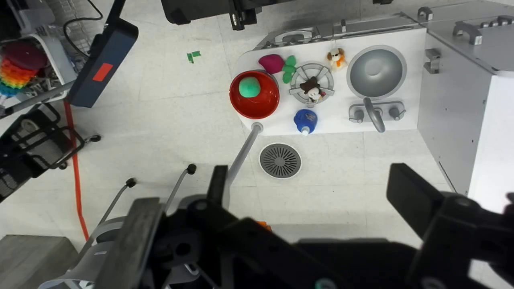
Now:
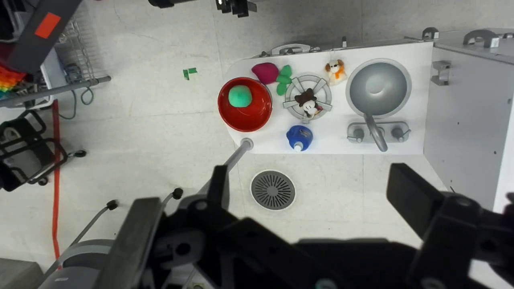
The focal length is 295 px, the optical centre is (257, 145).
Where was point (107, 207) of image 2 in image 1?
[127, 185]
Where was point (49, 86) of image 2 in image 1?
[62, 80]
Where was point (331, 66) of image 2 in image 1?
[333, 55]
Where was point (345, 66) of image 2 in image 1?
[345, 55]
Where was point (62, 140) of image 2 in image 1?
[76, 126]
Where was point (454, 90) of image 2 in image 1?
[444, 79]
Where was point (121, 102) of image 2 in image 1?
[129, 88]
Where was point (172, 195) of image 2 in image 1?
[186, 171]
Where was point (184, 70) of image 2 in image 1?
[188, 54]
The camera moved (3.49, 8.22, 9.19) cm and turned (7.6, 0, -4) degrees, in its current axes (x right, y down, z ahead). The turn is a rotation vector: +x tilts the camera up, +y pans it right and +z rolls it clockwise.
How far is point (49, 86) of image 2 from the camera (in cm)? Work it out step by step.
In image 1: (62, 80)
Lens distortion: small
Corrected for the turn = (62, 80) rotated by (-7.6, 0, 4) degrees = (70, 107)
Disparity in x = 70 - 49 = 21 px
Pixels from centre = 70 - 257 = -187 px
Depth = (focal length · move right - pixels from centre · move ahead) / disparity = (295 · 3.49 - (-187) · 9.19) / 21 = (1029.55 - (-1718.53)) / 21 = 2748.08 / 21 = 130.9 cm
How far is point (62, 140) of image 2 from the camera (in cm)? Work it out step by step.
In image 1: (76, 126)
Lens distortion: small
Corrected for the turn = (76, 126) rotated by (-7.6, 0, 4) degrees = (77, 153)
Disparity in x = 77 - 62 = 15 px
Pixels from centre = 77 - 257 = -180 px
Depth = (focal length · move right - pixels from centre · move ahead) / disparity = (295 · 3.49 - (-180) · 9.19) / 15 = (1029.55 - (-1654.2)) / 15 = 2683.75 / 15 = 178.9 cm
